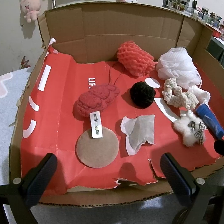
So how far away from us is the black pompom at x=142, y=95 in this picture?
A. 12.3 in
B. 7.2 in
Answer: B
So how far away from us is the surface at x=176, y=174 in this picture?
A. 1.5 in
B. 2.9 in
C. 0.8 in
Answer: B
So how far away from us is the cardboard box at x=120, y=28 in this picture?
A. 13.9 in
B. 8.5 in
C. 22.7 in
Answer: B
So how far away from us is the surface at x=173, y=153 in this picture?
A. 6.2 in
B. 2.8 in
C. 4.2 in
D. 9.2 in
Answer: A
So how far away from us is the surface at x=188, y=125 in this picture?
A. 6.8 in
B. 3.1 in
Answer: A
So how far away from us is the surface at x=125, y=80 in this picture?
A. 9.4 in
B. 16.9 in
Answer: A
